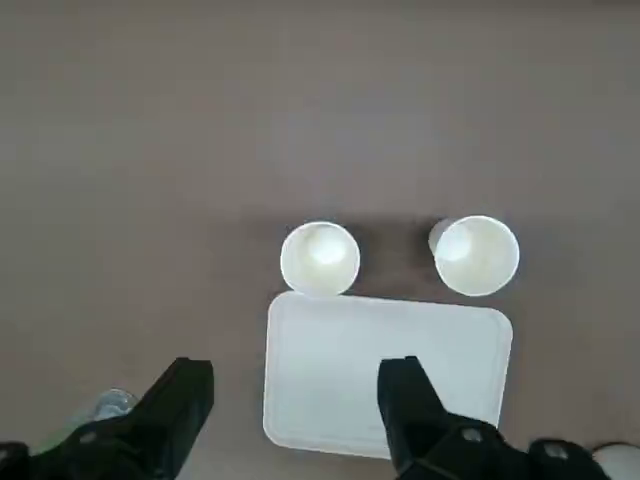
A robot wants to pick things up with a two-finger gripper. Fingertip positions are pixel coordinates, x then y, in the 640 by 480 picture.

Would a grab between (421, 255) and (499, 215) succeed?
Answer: Yes

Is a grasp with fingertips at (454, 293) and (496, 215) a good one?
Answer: Yes

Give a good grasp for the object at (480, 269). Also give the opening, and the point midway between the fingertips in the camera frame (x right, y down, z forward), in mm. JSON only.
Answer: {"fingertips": [[439, 283], [483, 212]], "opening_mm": 90, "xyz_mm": [150, 5, 421]}

